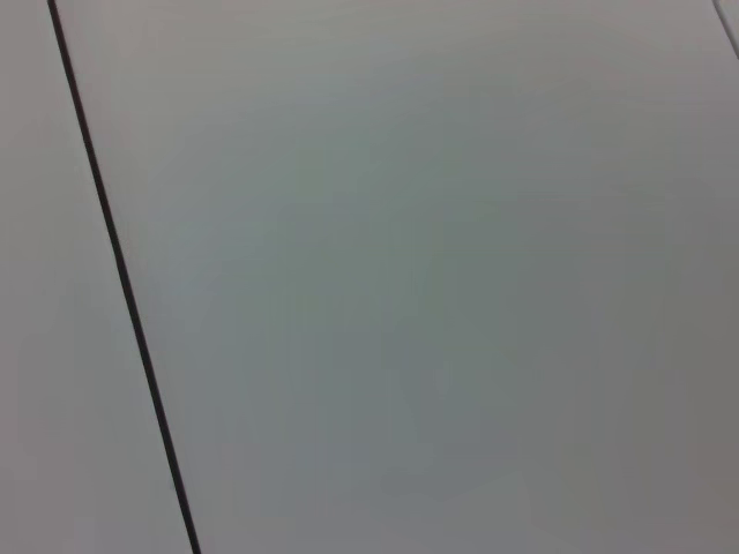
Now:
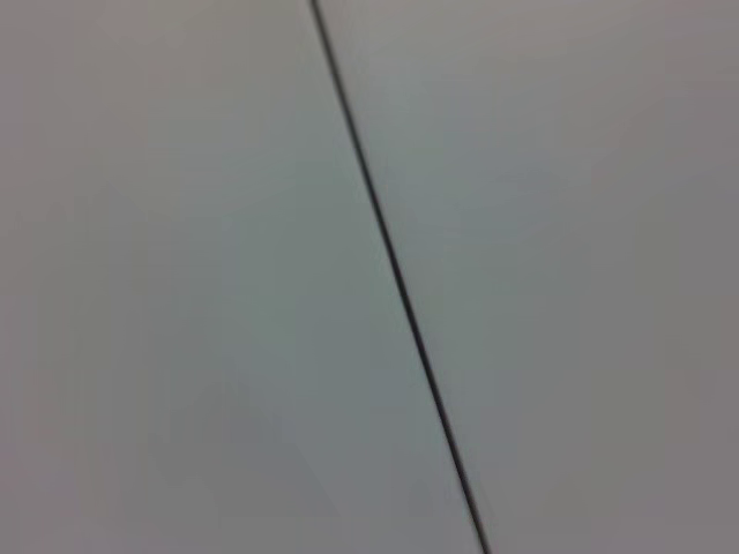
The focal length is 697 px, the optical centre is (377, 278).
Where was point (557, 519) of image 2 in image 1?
[268, 535]
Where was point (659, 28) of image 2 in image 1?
[388, 78]
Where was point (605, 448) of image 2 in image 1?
[319, 462]
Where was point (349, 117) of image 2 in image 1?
[80, 117]
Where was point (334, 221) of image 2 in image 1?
[53, 223]
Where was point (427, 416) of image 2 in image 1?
[143, 434]
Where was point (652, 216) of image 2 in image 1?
[374, 245]
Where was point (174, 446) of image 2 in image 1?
out of view
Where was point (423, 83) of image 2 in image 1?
[164, 94]
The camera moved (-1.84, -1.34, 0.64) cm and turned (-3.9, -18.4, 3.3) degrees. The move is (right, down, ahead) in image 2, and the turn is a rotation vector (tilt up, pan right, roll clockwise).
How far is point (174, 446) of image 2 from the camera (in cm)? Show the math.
In image 1: out of view, so can't triangulate
Estimated depth ≈ 31.3 cm
